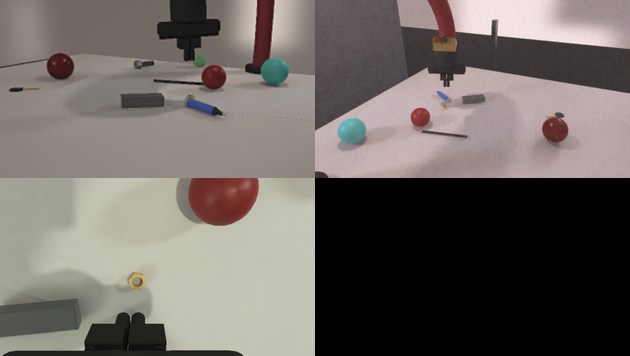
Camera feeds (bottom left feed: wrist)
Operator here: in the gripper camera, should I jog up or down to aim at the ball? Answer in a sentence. For pointing at the ball, the required shift in the wrist image is up.
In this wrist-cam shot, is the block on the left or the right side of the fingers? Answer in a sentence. Relative to the gripper, the block is on the left.
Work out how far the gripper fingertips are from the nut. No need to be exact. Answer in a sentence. The Euclidean distance from the gripper fingertips to the nut is 8 cm.
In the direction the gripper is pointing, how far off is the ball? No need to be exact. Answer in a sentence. Along where the gripper points, the separation between its tips and the ball is 4 cm.
